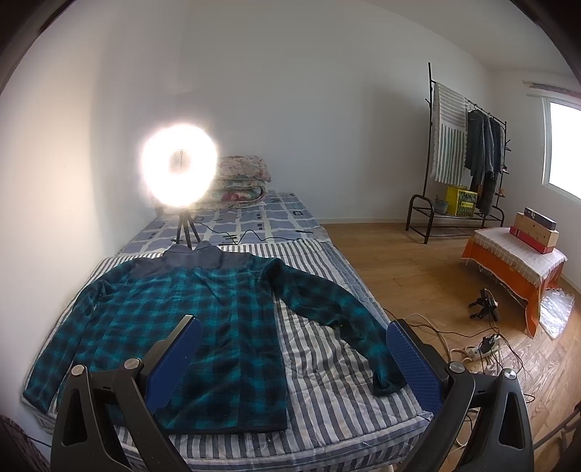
Prompt: distance camera the point at (216,333)
Measure in metres. Tell me briefly.
Response: Close to 0.46m.

Prompt: i need the depth for the point at (272,73)
Measure in metres. Answer in a sentence.
Response: Its depth is about 1.51m.

Prompt: For this image, determine the depth of the point at (376,196). Measure in metres. Answer in a sentence.
Response: I'd say 2.12m.

Prompt: How far into the scene is the point at (459,240), counting from the camera (metres)? Tell me briefly.
Response: Maybe 1.90m.

Prompt: How far is the point at (216,333) away from the point at (376,196) (metres)? Tell me briefly.
Response: About 2.09m.

Prompt: How much distance separates the camera from the point at (173,313) (metres)? Answer in a sentence.
Response: It's 0.48m away.

Prompt: Compute the depth of the point at (472,283) in camera coordinates. Measure in metres. Tell me briefly.
Response: Looks like 1.21m.

Prompt: How far away from the viewer does the point at (415,164) sit (metres)? Tell me briefly.
Response: 1.97m.

